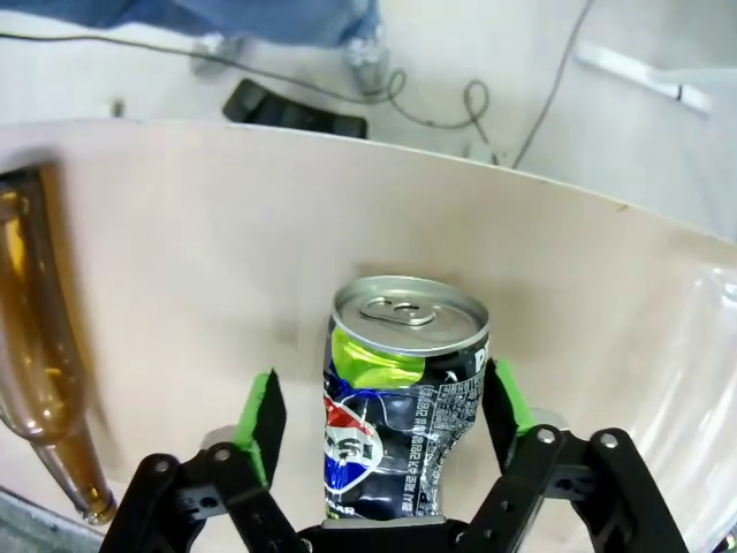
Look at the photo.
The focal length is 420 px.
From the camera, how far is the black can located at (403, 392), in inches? 4.2 inches
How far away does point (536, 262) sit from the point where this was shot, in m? 0.127 metres
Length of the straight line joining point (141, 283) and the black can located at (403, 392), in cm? 9.9 centimetres
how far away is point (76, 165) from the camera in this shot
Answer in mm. 116 millimetres
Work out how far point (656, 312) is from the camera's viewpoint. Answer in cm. 13.5 centimetres
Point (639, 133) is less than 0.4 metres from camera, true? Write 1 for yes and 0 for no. 0
